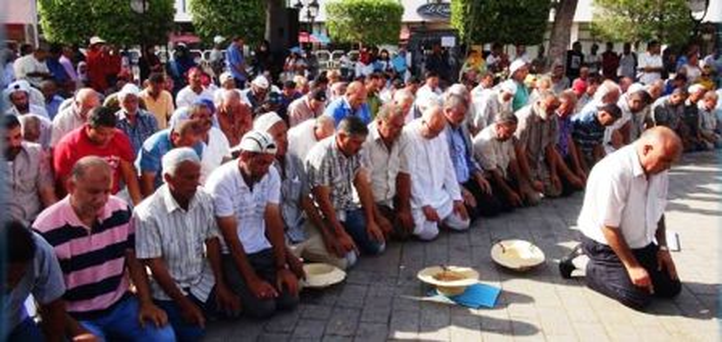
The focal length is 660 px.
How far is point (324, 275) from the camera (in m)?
4.79
